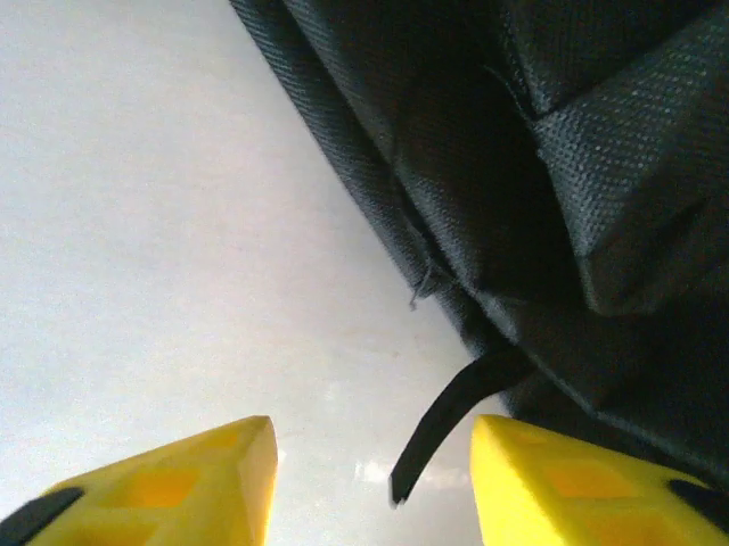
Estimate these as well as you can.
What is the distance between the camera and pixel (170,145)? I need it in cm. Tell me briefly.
Looking through the camera, pixel (170,145) is about 13.1 centimeters away.

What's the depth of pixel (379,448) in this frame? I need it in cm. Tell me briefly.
The distance between the lens and pixel (379,448) is 14.4 centimeters.

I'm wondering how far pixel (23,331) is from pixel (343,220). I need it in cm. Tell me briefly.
The straight-line distance between pixel (343,220) and pixel (23,331) is 10.8 centimeters.

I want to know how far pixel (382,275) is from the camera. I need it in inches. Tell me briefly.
Pixel (382,275) is at a depth of 5.3 inches.

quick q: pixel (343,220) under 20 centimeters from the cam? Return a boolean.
true

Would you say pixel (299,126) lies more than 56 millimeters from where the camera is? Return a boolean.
true

